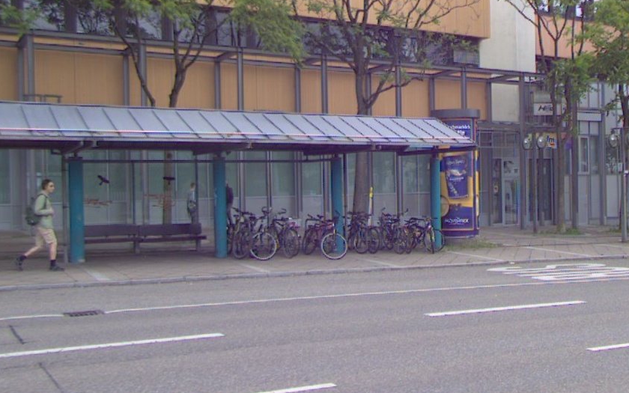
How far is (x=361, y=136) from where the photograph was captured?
1844 cm

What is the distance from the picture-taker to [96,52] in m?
26.5

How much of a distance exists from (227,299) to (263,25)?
11.0m

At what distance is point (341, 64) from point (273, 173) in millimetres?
5305

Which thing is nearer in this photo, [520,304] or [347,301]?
[520,304]

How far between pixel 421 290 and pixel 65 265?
24.4ft

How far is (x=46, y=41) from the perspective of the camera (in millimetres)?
25463

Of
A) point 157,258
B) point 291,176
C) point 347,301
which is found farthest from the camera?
point 291,176

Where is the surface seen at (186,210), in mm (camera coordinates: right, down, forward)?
(-4075, 435, 24484)

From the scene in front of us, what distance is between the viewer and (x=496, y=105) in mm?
35760

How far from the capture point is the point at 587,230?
27.8 meters

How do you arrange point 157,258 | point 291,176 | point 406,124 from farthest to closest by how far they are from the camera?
1. point 291,176
2. point 406,124
3. point 157,258

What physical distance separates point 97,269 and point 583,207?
2918 cm

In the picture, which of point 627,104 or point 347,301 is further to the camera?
point 627,104

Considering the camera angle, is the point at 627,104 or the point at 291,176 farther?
the point at 627,104

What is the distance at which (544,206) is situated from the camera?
36932mm

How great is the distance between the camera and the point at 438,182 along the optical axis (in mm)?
22887

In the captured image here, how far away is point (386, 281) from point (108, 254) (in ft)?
22.5

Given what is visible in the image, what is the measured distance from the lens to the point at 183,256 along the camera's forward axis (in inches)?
681

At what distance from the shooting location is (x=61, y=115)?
15987 millimetres

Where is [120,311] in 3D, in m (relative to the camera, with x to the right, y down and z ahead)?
(-2.65, 1.51, 10.52)

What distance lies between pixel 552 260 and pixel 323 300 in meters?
9.17

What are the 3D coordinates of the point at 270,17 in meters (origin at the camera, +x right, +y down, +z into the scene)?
(-1.09, -4.45, 19.22)
